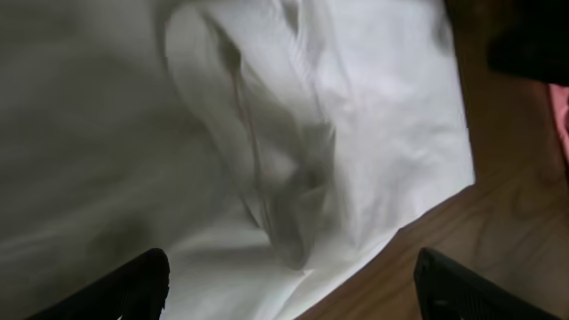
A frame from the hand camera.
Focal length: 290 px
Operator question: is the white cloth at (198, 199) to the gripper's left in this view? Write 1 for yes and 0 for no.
1
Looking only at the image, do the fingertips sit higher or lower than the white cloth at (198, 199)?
lower
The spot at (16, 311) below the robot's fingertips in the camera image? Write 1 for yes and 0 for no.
1
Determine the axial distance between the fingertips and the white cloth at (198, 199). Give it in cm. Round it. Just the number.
3
